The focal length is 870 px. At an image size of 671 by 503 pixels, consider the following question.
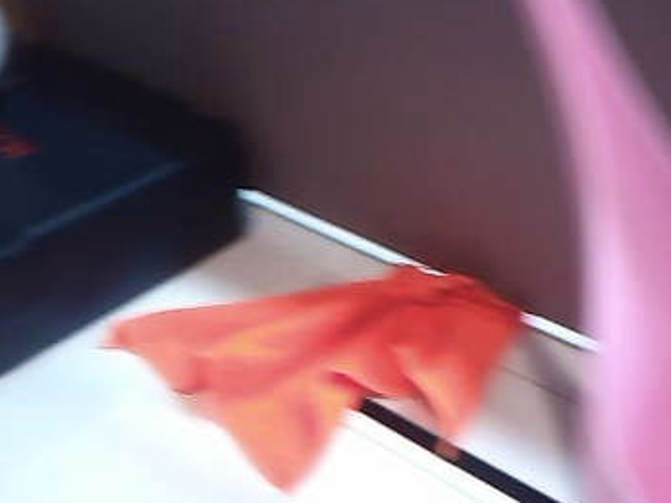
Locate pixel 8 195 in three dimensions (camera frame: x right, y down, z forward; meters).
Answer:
(-0.229, -0.038, 0.649)

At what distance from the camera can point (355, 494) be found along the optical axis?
1.715ft

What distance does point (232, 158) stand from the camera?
0.716m

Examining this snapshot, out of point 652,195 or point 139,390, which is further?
point 139,390

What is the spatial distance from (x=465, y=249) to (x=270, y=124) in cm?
19.4

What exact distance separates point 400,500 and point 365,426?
0.214ft

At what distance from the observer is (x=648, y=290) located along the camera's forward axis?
333 millimetres

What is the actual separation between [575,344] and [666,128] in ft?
0.635

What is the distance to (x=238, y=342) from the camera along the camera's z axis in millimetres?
578

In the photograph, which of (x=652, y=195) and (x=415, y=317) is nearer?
(x=652, y=195)

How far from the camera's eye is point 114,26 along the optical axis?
79.8 centimetres

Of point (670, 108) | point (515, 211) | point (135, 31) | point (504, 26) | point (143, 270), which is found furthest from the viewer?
point (135, 31)

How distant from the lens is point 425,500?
51.6 cm

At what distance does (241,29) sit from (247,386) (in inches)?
10.92

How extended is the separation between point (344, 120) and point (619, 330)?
1.220ft

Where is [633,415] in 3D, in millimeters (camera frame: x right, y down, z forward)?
(113, 62, 322)

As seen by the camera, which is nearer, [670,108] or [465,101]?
[670,108]

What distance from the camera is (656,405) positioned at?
33.4cm

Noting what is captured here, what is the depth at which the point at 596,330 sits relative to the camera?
31.7 cm

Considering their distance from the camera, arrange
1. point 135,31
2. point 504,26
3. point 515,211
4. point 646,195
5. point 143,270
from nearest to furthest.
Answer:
point 646,195 < point 504,26 < point 515,211 < point 143,270 < point 135,31

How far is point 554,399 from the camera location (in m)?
0.581

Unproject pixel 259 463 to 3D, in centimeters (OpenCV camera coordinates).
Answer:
(-4.8, 13.3, 54.7)

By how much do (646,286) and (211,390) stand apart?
1.155 feet
